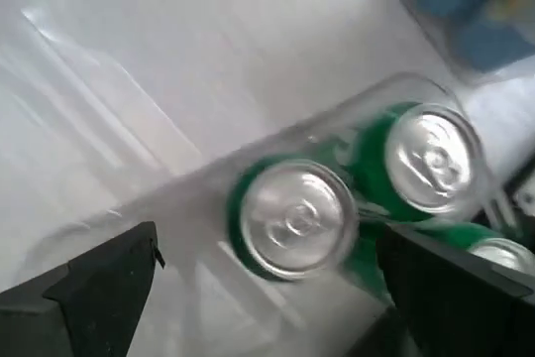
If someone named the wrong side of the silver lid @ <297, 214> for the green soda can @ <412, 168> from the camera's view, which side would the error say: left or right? left
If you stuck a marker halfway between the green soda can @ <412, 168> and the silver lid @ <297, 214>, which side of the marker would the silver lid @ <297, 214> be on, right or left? left
